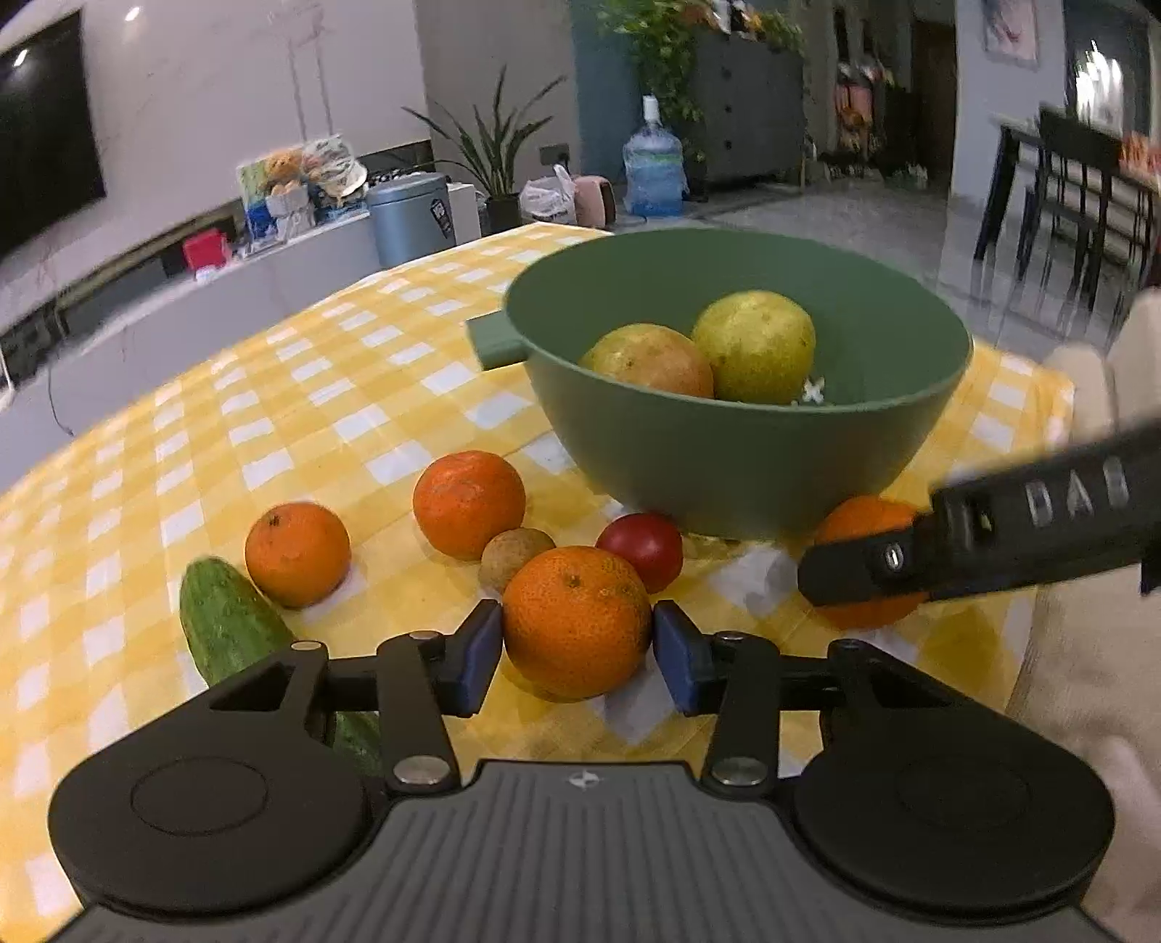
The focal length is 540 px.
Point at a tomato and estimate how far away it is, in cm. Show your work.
Location: (643, 547)
Edges: (615, 519), (679, 574)
Apparent size = √((679 - 615)² + (574 - 519)²) = 84 px
Actual size ≈ 2.9 cm
Distance = focal length · actual size / apparent size = 540 · 2.9 / 84 = 18.6 cm
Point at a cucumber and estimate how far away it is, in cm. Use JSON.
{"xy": [224, 619], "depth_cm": 14.6}
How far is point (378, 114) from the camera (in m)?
1.500
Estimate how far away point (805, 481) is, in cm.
15.6
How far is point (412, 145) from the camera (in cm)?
166.0
